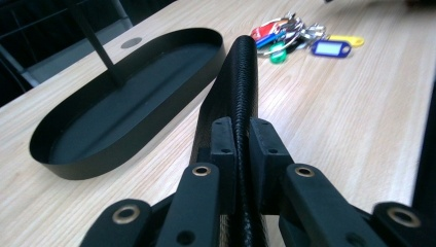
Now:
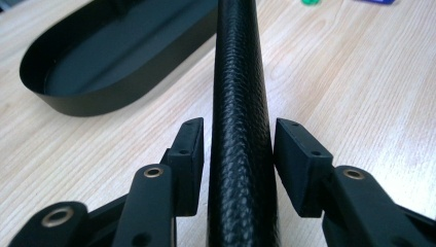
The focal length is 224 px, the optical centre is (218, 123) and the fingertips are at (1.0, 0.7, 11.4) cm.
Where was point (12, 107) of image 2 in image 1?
[21, 175]
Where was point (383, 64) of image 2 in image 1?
[341, 110]
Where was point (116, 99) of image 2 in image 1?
[110, 161]
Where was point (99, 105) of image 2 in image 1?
[94, 167]
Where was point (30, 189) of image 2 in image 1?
out of view
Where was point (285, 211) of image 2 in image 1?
out of view
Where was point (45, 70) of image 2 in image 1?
[52, 140]
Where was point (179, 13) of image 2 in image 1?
[169, 80]
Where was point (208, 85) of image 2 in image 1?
[188, 143]
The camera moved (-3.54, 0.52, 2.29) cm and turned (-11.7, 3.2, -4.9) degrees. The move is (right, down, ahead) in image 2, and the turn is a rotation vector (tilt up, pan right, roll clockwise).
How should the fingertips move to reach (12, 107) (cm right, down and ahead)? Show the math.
Same point in image 1: (21, 175)
Lens distortion: small
Without the rotation = (21, 175) rotated by (11.7, -3.2, 4.9) degrees = (0, 112)
Shift in x = 0 - 12 = -12 px
Pixels from centre = 0 - 218 = -218 px
Depth = (focal length × move right - pixels from centre × move ahead) / shift = (224 × (-3.54) - (-218) × 2.29) / (-12) = (-792.96 - (-499.22)) / (-12) = -293.74 / (-12) = 24.5 cm
Right of the camera ≈ -22.7 cm
Down from the camera ≈ -1.8 cm
Offset = (right, down, depth) - fingertips = (-22.7, -1.8, 24.5) - (1.0, 0.7, 11.4) = (-23.7, -2.5, 13.1) cm
If I closed now, would that point be between the fingertips? no
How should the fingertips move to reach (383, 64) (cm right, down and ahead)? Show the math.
Same point in image 1: (341, 110)
Lens distortion: small
Without the rotation = (341, 110) rotated by (11.7, -3.2, 4.9) degrees = (331, 74)
Shift in x = 331 - 383 = -52 px
Pixels from centre = 331 - 218 = 113 px
Depth = (focal length × move right - pixels from centre × move ahead) / shift = (224 × (-3.54) - 113 × 2.29) / (-52) = (-792.96 - 258.77) / (-52) = -1051.73 / (-52) = 20.2 cm
Right of the camera = (x - centre x) × depth / focal length = (383 - 218) × 20.2 / 224 = 14.9 cm
Down from the camera = (y - centre y) × depth / focal length = (64 - 123) × 20.2 / 224 = -5.3 cm
Offset = (right, down, depth) - fingertips = (14.9, -5.3, 20.2) - (1.0, 0.7, 11.4) = (13.9, -6.0, 8.8) cm
If I closed now, would that point be between the fingertips? no
